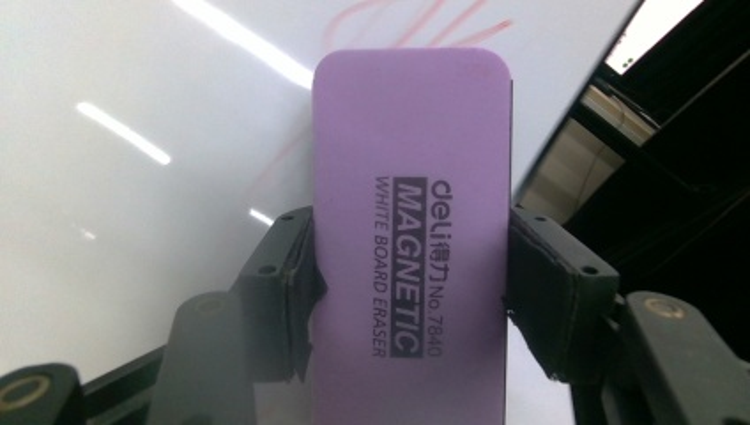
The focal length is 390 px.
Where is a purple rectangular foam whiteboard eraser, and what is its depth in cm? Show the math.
Location: (413, 105)
Edges: (316, 235), (507, 237)
Span in pixels = √((507 − 316)² + (237 − 235)²) = 191 px
Real span ≈ 4.4 cm
Distance = focal length × real span ÷ span in pixels = 390 × 4.4 ÷ 191 = 9.0 cm
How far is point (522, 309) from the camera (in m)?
0.084
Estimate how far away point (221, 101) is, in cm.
12.0
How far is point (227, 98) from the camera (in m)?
0.120
